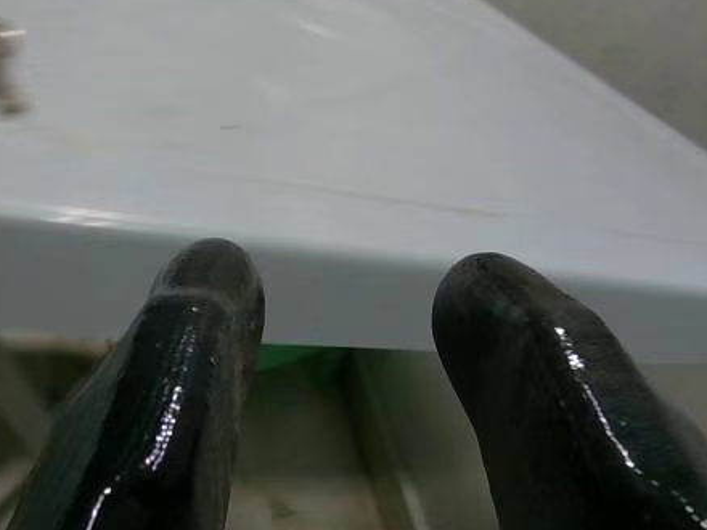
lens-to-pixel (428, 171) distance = 25.8 centimeters.
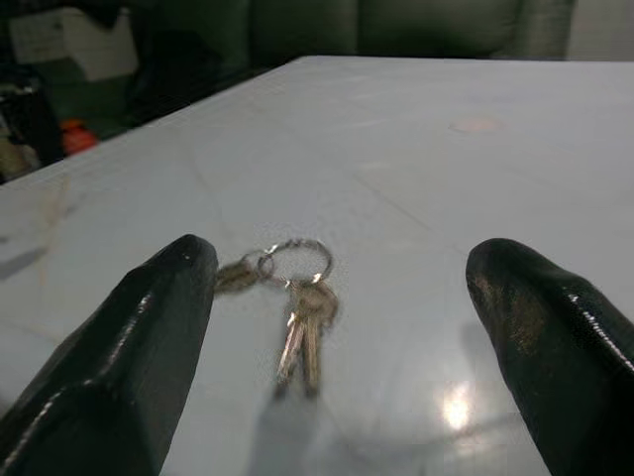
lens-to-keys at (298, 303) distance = 18.7 centimeters.
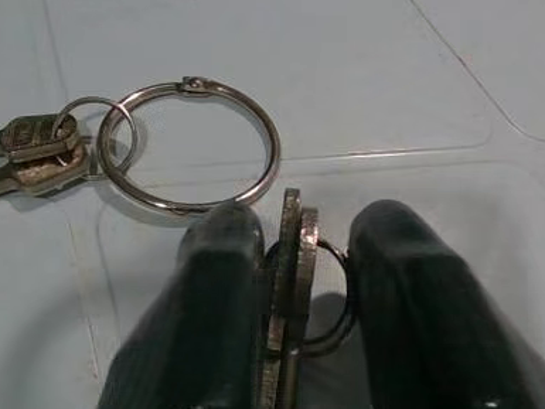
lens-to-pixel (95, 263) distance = 11.5 centimeters.
